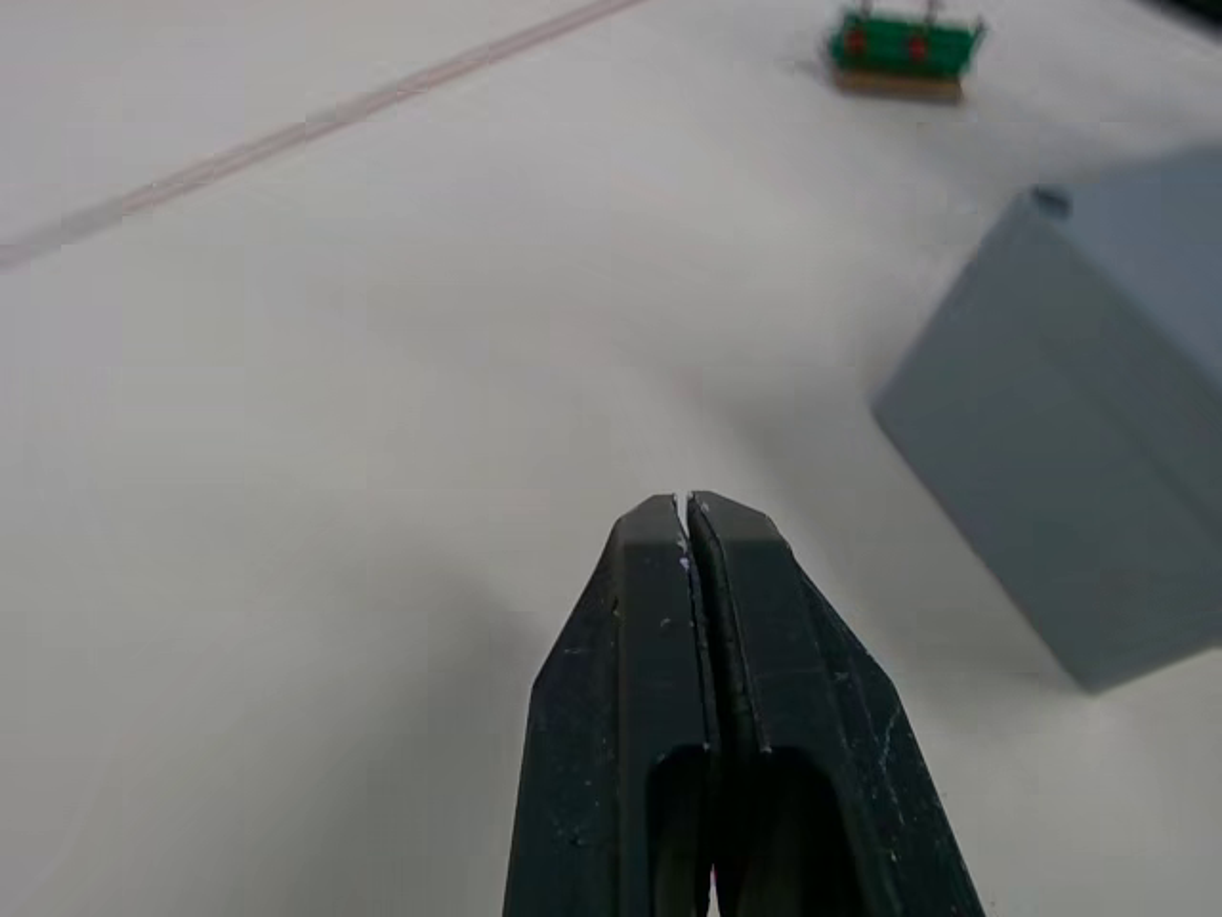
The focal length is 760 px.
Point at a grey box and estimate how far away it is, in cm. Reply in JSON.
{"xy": [1054, 402], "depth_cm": 12.9}
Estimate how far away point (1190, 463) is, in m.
0.111
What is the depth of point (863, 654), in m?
0.067
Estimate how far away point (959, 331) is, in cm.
14.4
